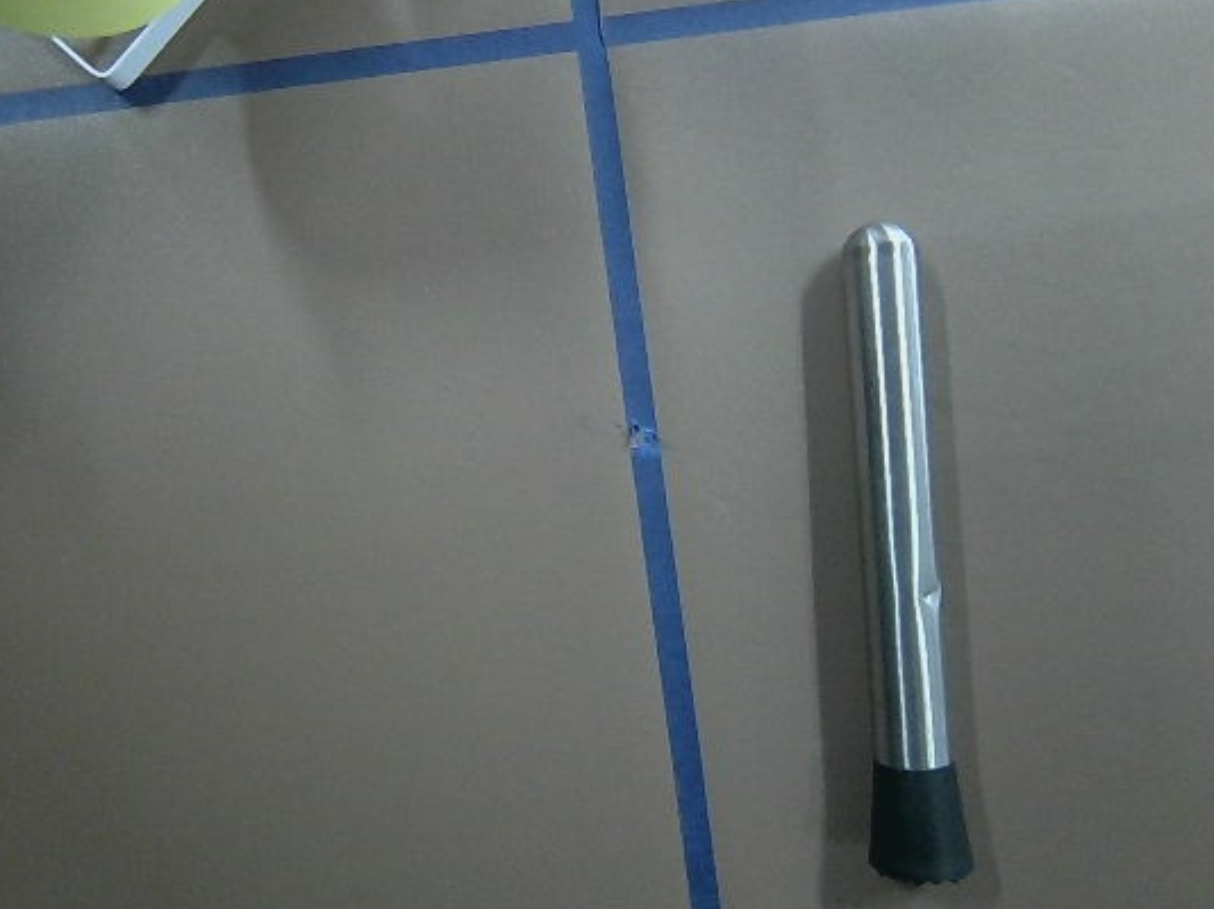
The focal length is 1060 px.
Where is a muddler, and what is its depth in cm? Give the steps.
Pixel: (903, 562)
Endpoints: (894, 225), (922, 885)
Apparent span = √((922 - 894)² + (885 - 225)²) = 661 px
Actual span ≈ 21.1 cm
Distance = focal length × actual span / apparent span = 1060 × 21.1 / 661 = 33.8 cm
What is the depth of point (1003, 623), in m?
0.355
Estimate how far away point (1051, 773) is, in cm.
35.7
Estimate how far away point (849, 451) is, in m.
0.353
